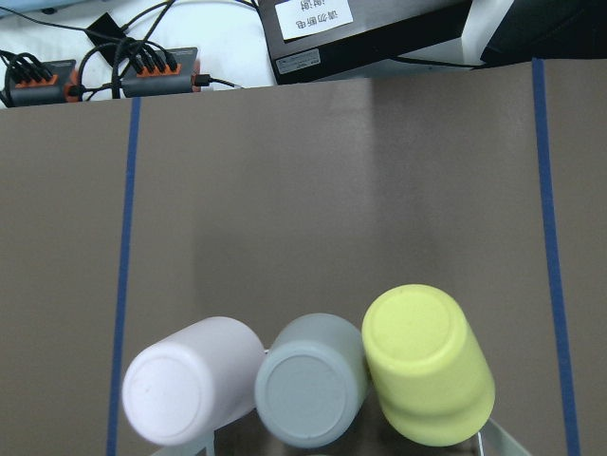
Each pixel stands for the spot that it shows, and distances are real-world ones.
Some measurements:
Q1. Say how far the spot at [491, 160] is from the spot at [347, 150].
A1. about 13 cm

Q2. What's the z-distance of the spot at [505, 317] from the camera?
A2. about 37 cm

Q3. Please give distance of the spot at [406, 70] from the spot at [120, 407].
A3. about 48 cm

Q4. Which is farther out, the spot at [120, 407] or the spot at [406, 70]?
A4. the spot at [406, 70]

